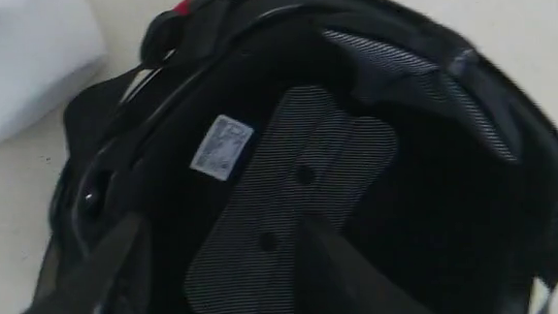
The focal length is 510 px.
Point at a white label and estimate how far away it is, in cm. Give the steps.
Position in the image: (223, 147)
Edge pixels: (207, 173), (236, 121)
Span in the image = sqrt((236 - 207)^2 + (173 - 121)^2) = 60 px
Real span ≈ 3.8 cm
Distance = focal length * real span / span in the image = 510 * 3.8 / 60 = 32.3 cm
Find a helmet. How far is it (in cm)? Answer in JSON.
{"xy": [393, 156], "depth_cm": 30.4}
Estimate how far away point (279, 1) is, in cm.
24.5
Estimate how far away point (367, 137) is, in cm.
30.7
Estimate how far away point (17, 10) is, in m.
0.28
